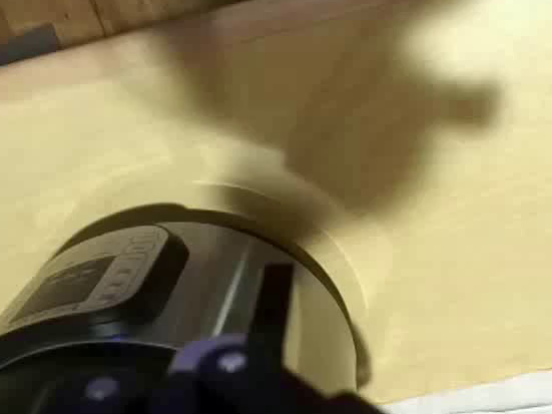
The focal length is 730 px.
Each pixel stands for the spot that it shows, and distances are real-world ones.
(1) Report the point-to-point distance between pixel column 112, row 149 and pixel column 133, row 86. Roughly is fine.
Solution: Approximately 6 cm.
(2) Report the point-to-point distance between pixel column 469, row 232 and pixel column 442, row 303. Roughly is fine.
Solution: Approximately 7 cm.
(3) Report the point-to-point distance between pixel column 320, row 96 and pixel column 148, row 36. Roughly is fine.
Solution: Approximately 14 cm.
